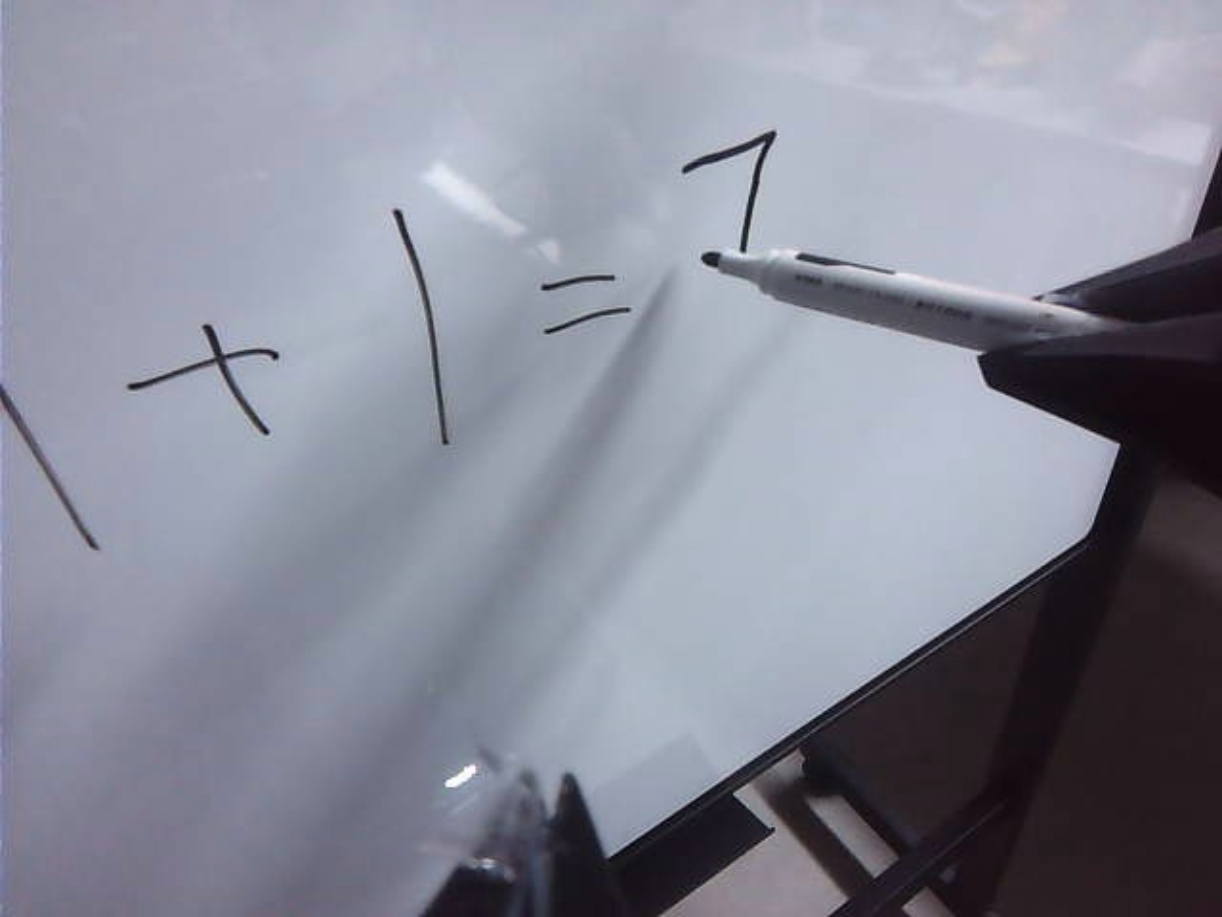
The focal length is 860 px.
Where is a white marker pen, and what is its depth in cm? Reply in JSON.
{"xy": [965, 316], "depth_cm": 22.2}
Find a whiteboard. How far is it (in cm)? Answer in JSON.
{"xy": [707, 505], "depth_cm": 34.5}
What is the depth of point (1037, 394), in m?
0.213
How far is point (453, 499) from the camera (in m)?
0.271
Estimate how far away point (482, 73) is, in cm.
21.2
